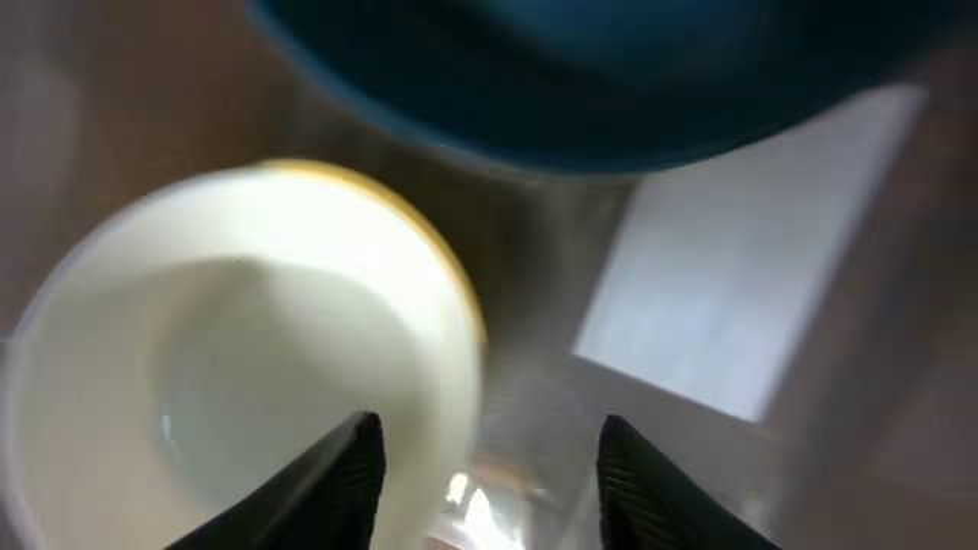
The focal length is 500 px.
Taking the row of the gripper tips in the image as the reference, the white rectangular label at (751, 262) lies above it.
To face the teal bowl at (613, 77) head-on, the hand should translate 4.2 cm to the right and 6.2 cm up.
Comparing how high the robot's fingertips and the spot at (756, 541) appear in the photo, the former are higher.
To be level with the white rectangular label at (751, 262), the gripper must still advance 9.5 cm.
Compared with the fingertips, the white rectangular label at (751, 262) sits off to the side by 9.7 cm to the right.
